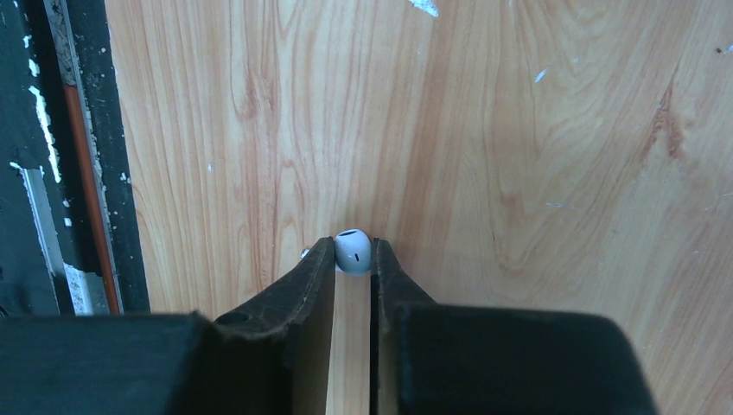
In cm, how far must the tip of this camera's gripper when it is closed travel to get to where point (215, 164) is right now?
6.5

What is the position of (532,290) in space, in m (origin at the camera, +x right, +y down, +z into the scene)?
(0.068, 0.034, 0.147)

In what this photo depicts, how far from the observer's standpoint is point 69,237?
7.22 inches

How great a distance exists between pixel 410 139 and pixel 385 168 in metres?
0.01

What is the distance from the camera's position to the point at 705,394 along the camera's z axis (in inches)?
5.82

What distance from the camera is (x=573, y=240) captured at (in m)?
0.14

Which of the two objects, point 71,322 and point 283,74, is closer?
point 71,322

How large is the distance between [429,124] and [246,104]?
0.07m

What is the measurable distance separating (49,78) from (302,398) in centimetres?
17.2

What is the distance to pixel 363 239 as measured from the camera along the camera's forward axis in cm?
14.5

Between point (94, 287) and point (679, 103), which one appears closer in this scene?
point (679, 103)

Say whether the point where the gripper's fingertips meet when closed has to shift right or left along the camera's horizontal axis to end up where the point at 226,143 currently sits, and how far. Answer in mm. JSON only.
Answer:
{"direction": "left", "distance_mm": 49}

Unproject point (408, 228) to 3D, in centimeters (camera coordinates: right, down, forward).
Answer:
(1.8, 0.9, 14.7)

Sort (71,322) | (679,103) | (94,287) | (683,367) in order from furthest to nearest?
(94,287)
(683,367)
(679,103)
(71,322)

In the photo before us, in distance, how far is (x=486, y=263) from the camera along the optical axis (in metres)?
0.15

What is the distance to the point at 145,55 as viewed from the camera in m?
0.14

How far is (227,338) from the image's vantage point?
0.04m

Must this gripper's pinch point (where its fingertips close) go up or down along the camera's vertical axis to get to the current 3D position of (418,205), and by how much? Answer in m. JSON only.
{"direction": "up", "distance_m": 0.018}

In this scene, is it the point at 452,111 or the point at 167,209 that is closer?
the point at 452,111

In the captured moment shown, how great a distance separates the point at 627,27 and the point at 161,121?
0.557ft

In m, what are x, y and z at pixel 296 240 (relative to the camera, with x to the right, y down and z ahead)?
(-0.028, 0.015, 0.159)

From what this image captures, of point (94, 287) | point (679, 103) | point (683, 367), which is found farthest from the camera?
point (94, 287)

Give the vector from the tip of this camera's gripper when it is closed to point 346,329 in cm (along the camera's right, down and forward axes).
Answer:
(-0.2, 3.9, 2.0)

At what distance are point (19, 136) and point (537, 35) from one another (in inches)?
8.61

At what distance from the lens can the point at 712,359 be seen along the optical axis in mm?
142

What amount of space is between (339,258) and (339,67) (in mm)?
71

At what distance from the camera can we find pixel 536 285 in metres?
0.15
